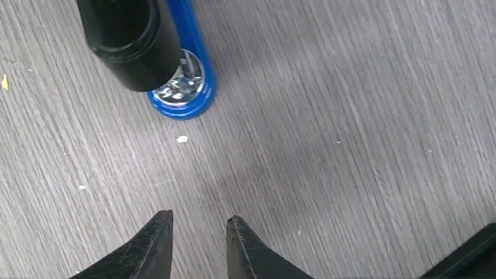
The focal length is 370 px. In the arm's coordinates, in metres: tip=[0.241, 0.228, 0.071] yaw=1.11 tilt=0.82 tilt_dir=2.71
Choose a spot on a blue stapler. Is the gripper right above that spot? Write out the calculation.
Blue stapler: pixel (139, 20)
Spot straight below the gripper: (202, 203)
Offset right in the image ≈ -0.018 m
Offset up in the image ≈ 0.068 m
Image right, in the arm's axes = (cos(yaw), sin(yaw)) = (cos(1.11), sin(1.11)) = (0.445, 0.896)
Image up, in the arm's axes = (-sin(yaw), cos(yaw)) = (-0.896, 0.445)
Move = offset right × image right + offset up × image up = -0.018 × (0.445, 0.896) + 0.068 × (-0.896, 0.445) = (-0.069, 0.014) m
Goal = tip + move = (0.241, 0.228) + (-0.069, 0.014) = (0.172, 0.242) m
Length of the move = √((-0.069)² + 0.014²) = 0.070 m
Lined up (within 0.02 m)? 0.070 ≥ 0.02, so no
